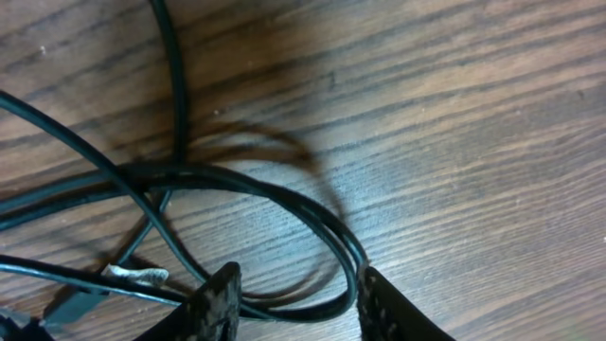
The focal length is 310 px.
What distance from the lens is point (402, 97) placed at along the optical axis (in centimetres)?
10.1

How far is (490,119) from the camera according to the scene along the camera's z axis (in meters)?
0.110

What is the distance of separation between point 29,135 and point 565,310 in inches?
10.38

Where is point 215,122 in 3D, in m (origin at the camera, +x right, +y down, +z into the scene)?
(-0.028, -0.015, 0.097)

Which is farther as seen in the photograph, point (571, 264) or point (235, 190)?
point (571, 264)

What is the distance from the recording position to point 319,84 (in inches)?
3.76

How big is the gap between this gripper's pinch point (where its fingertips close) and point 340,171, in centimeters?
4.0

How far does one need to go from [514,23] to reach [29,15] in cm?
13.6

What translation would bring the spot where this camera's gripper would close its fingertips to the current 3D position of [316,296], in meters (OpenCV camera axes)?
(0.007, 0.024, 0.046)

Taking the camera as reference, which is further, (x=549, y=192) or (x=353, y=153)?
(x=549, y=192)

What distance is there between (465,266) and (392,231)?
0.048 m

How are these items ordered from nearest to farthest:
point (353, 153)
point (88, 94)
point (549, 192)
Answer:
point (88, 94), point (353, 153), point (549, 192)

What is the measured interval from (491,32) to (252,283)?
0.127 m

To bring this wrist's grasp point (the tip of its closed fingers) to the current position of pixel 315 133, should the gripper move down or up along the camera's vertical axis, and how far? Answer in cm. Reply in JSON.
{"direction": "up", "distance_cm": 4.6}

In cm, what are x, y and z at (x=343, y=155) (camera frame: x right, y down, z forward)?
(1.4, -0.5, 10.8)

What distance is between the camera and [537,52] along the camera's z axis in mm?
100

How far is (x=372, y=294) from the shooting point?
0.255 ft

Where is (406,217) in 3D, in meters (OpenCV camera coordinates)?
(0.042, 0.019, 0.126)

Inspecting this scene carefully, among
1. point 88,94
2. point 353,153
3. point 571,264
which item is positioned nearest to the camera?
point 88,94

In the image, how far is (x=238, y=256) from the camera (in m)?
0.123

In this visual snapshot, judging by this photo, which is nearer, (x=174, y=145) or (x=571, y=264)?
(x=174, y=145)

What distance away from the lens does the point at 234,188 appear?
0.107m

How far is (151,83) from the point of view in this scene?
0.290 feet

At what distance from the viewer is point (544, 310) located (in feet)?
0.566

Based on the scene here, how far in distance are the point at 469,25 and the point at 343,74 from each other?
0.041 m

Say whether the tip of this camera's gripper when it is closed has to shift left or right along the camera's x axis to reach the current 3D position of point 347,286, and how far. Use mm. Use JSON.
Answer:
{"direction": "right", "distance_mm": 21}

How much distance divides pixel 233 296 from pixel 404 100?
8.0 cm
